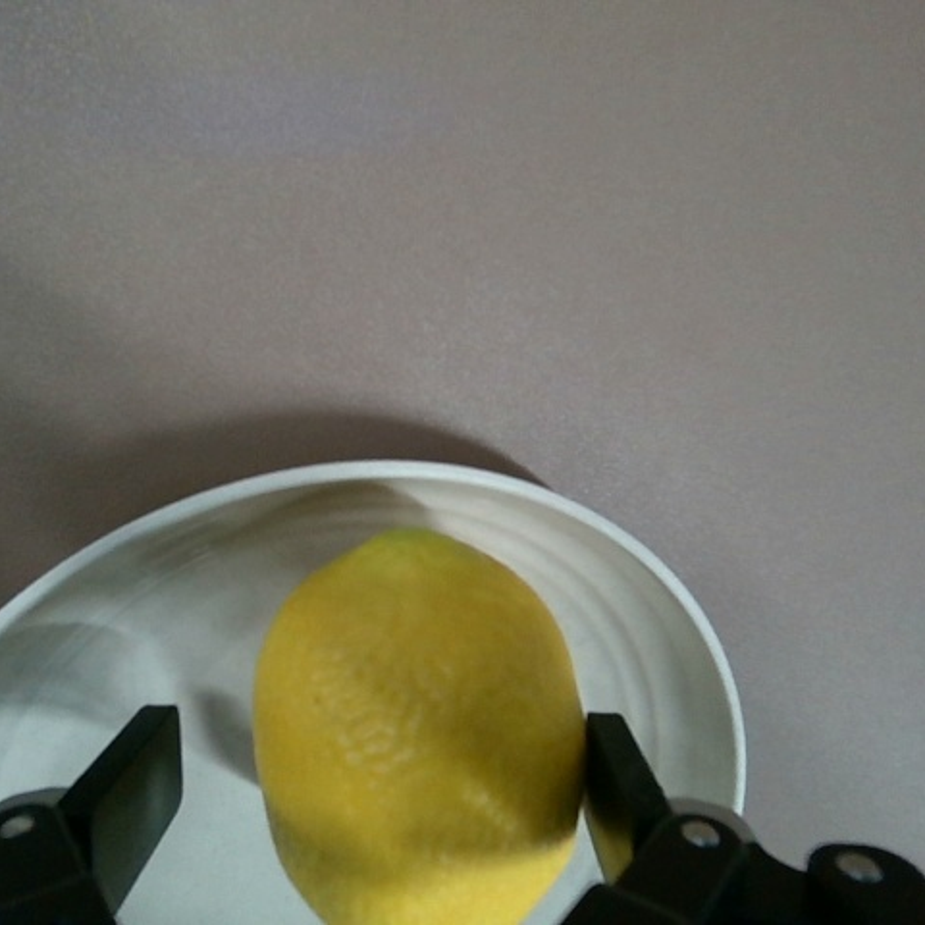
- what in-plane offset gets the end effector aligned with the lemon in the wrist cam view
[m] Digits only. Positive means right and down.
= (+0.009, -0.024)
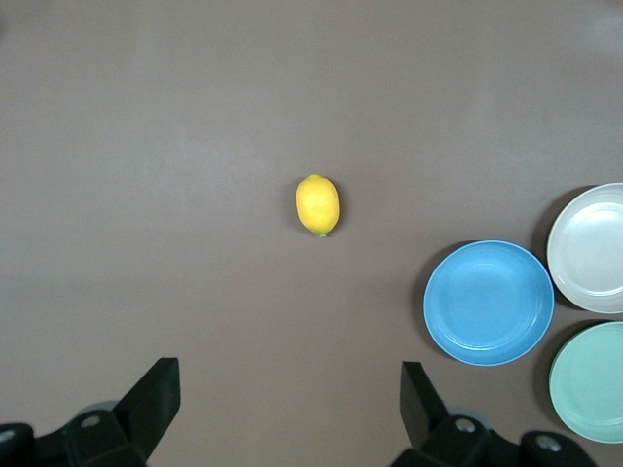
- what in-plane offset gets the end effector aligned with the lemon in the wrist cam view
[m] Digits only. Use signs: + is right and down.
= (+0.014, -0.076)
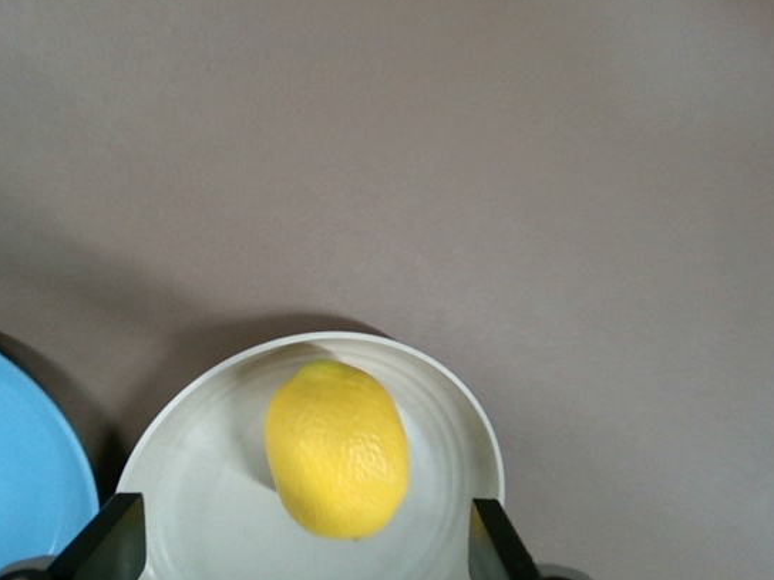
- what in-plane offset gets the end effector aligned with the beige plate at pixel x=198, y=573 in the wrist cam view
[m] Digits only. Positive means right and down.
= (-0.063, +0.078)
